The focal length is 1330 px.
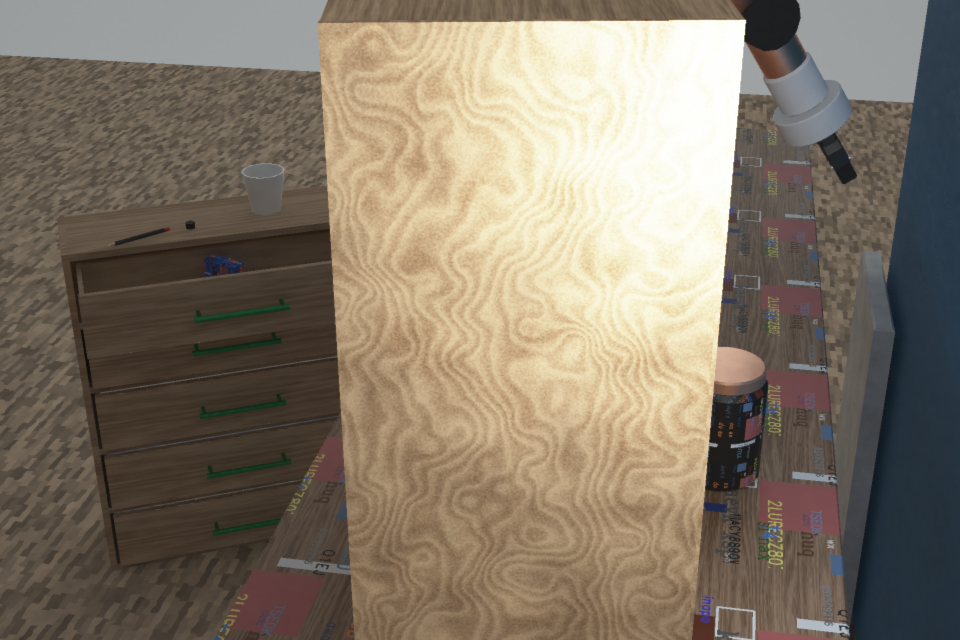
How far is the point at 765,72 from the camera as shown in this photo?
1.458 metres

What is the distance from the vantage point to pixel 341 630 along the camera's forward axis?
1.154 m

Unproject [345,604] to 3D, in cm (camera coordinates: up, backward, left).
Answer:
(-25.4, -118.5, 12.0)

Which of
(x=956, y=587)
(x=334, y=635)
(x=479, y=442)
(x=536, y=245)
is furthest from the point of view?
(x=956, y=587)

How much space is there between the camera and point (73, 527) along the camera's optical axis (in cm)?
277.2

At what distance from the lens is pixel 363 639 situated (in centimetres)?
98.8

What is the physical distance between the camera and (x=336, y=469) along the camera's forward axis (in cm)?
138.0

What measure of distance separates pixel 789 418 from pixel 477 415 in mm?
663

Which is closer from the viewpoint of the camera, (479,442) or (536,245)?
(536,245)

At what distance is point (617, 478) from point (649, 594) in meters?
0.105

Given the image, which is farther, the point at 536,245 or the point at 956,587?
the point at 956,587

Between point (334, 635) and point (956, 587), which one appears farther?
point (956, 587)

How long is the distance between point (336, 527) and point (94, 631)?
1.376 meters

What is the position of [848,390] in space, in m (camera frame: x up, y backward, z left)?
(-0.132, -2.493, -0.691)

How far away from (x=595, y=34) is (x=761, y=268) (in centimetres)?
108.7

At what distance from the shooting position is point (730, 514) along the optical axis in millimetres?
1305

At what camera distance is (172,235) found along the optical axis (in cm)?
241.1

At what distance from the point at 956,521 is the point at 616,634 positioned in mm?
771

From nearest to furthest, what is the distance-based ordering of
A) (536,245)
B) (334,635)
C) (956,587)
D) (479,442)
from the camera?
(536,245)
(479,442)
(334,635)
(956,587)

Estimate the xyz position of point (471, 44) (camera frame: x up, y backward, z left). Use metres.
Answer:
(0.163, -0.786, 0.005)

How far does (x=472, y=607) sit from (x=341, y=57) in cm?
41.8

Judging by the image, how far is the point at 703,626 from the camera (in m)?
1.157

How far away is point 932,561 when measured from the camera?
1.735 m
